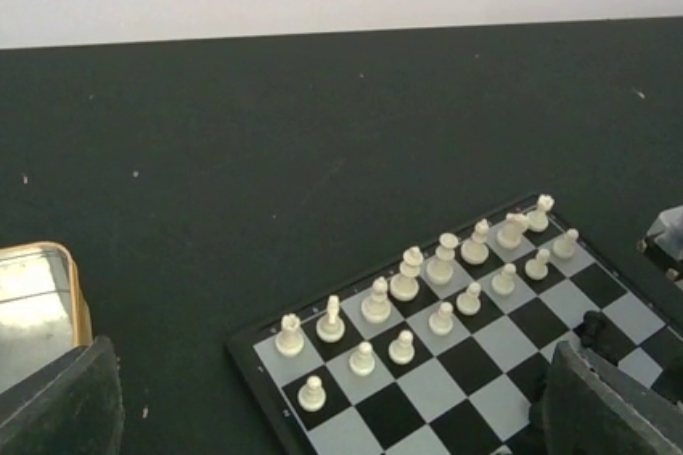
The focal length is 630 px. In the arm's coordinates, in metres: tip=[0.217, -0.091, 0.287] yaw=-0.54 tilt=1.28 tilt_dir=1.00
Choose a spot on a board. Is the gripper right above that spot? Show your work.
Board: pixel (434, 394)
Spot straight below the gripper: below the image
Error right in the image ≈ 0.085 m
Error up in the image ≈ 0.140 m
Image right, in the arm's axes = (cos(yaw), sin(yaw)) = (cos(-0.54), sin(-0.54)) = (0.858, -0.514)
Image up, in the arm's axes = (-sin(yaw), cos(yaw)) = (0.514, 0.858)
Move = error right · image right + error up · image up = 0.085 · (0.858, -0.514) + 0.140 · (0.514, 0.858) = (0.145, 0.076) m
New position = tip + move = (0.217, -0.091) + (0.145, 0.076) = (0.362, -0.015) m
Length of the move = √(0.145² + 0.076²) = 0.164 m
Lined up (within 0.02 m)? 0.164 ≥ 0.02, so no
